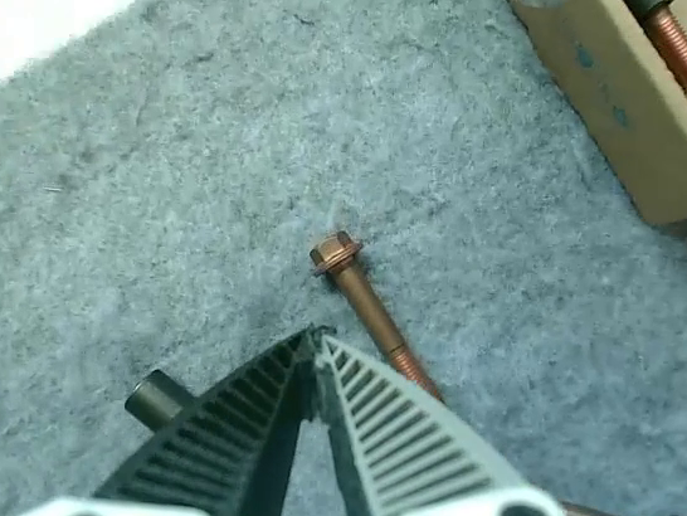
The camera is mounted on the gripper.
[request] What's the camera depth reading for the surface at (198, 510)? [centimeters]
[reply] 7.8 centimetres
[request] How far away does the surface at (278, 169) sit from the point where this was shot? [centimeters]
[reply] 21.6 centimetres
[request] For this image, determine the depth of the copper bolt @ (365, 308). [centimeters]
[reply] 19.9 centimetres
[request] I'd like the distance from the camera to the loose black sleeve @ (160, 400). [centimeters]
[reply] 19.7 centimetres
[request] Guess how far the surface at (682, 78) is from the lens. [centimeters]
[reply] 20.0 centimetres
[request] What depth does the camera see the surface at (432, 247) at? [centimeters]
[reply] 20.8 centimetres
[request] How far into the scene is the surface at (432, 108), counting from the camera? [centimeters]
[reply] 21.3 centimetres
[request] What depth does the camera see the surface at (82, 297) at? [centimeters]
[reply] 21.7 centimetres
